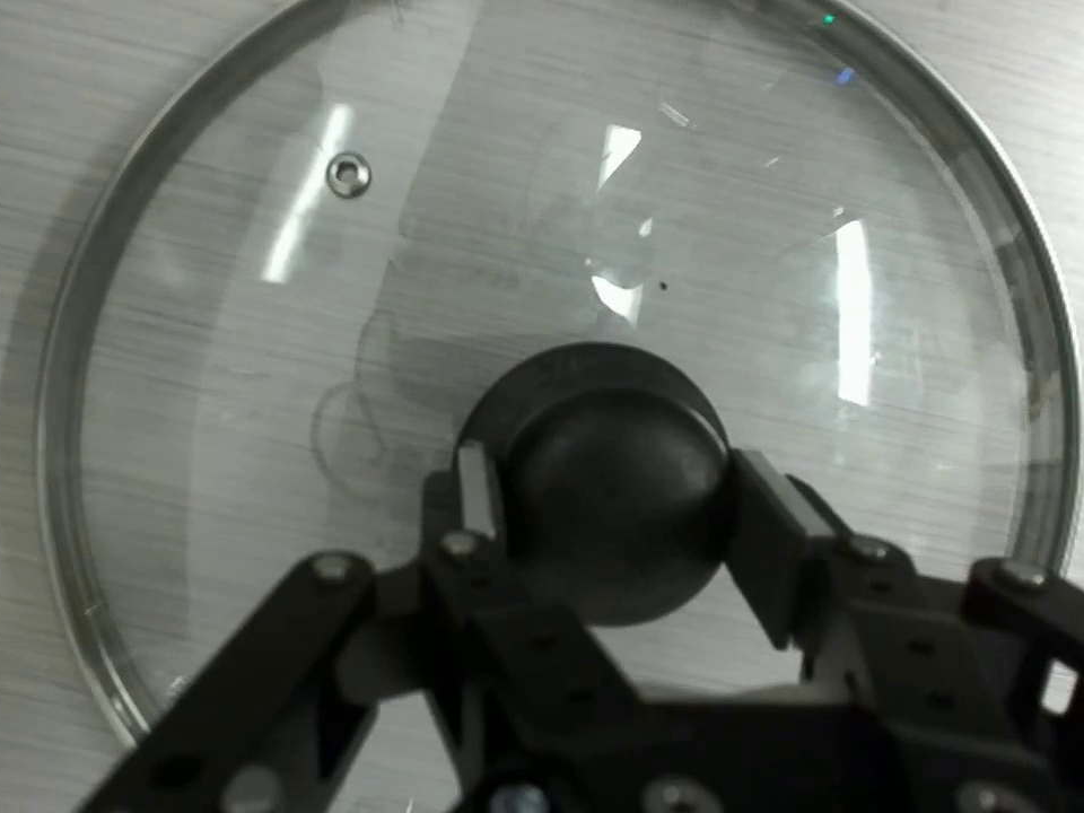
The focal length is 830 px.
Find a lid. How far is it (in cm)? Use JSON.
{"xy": [455, 184], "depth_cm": 20.4}
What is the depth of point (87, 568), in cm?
21.1
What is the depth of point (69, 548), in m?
0.209
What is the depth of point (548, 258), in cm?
20.6
